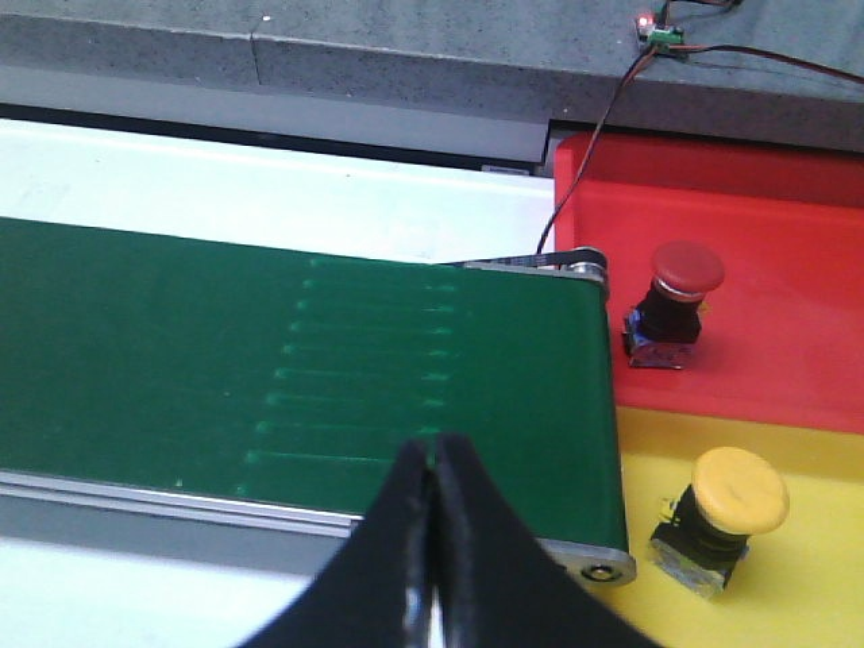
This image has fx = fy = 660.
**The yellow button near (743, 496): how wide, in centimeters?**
I'd say 3.7 cm.

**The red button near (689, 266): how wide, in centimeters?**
I'd say 3.6 cm.

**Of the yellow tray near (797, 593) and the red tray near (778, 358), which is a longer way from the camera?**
The red tray.

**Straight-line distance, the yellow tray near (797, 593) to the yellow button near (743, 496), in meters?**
I'd say 0.093 m.

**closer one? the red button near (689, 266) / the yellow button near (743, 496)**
Pretty sure it's the yellow button.

